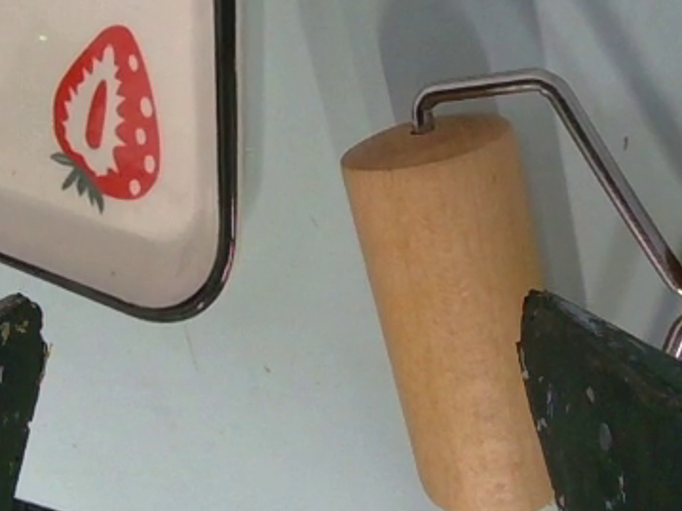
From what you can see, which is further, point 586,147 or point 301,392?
point 301,392

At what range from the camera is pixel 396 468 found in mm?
270

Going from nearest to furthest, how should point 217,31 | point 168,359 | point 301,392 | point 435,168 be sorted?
point 435,168 < point 217,31 < point 301,392 < point 168,359

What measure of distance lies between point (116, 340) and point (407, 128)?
167 millimetres

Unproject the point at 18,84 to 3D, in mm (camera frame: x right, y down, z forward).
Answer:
(-112, -59, 274)

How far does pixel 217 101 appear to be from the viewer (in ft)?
0.776

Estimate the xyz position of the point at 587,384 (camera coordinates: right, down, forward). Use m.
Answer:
(0.035, 0.018, 0.120)

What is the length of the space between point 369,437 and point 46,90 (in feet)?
0.518

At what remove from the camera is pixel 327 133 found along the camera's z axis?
0.223 meters

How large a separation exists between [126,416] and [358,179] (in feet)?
0.624

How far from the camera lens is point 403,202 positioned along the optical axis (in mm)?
181

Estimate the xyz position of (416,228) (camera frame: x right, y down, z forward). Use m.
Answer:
(0.016, -0.006, 0.183)

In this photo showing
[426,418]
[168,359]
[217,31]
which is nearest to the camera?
[426,418]

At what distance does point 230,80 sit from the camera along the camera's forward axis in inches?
9.08

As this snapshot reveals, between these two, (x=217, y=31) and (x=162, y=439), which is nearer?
(x=217, y=31)

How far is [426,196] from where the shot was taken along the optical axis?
0.179 metres

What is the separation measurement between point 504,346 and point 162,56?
0.130 meters

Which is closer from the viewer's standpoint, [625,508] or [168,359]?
[625,508]

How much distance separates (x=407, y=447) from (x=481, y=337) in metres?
0.085

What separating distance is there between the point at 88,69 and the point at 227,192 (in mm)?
62

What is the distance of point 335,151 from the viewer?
0.225 meters

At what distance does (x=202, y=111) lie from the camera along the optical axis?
0.791 ft

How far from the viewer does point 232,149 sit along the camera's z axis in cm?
24.1
